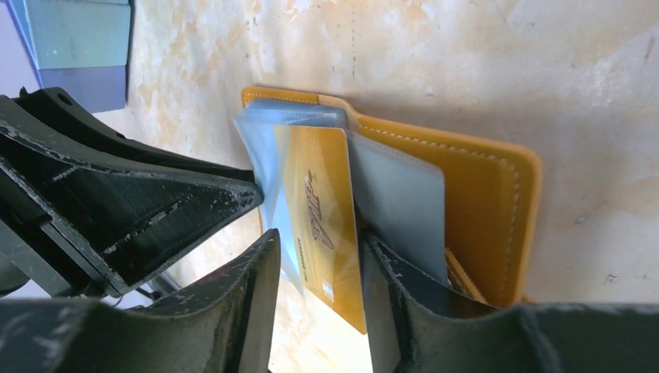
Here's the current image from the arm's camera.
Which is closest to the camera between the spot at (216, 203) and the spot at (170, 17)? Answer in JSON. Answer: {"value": "spot at (216, 203)"}
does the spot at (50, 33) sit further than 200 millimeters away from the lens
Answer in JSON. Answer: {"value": true}
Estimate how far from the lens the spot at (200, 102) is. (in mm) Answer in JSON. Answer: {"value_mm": 243}
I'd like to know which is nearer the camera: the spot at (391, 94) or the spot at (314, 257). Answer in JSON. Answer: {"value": "spot at (391, 94)"}
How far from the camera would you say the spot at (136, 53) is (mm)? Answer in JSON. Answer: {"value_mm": 317}
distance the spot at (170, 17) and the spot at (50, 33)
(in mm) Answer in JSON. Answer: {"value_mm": 108}
